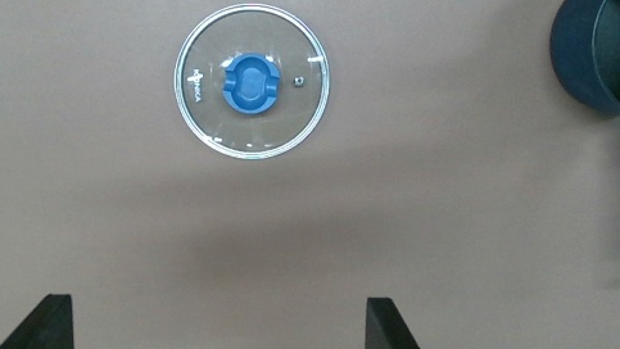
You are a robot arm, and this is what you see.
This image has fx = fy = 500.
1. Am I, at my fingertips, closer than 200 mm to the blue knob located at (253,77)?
no
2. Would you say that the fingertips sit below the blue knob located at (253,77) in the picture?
yes
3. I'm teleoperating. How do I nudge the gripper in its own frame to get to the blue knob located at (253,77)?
10 mm to the right, 73 mm up, 349 mm forward
